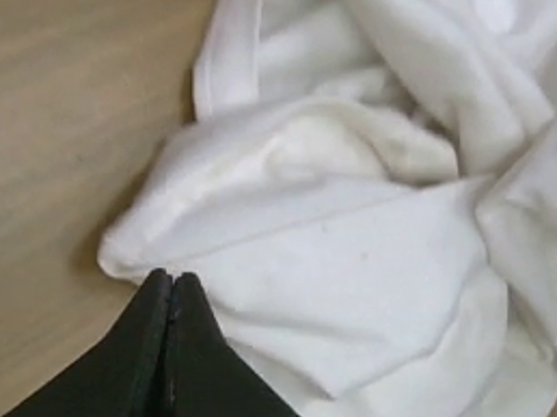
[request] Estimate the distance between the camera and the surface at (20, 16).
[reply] 32.5 cm
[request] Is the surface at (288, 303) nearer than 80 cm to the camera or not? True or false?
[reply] True
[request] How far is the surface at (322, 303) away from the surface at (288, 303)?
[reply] 1.4 cm
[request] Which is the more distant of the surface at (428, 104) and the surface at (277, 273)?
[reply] The surface at (428, 104)
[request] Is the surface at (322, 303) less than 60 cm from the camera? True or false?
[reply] True
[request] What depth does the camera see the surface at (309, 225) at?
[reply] 34.2 cm
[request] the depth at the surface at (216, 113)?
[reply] 35.5 cm
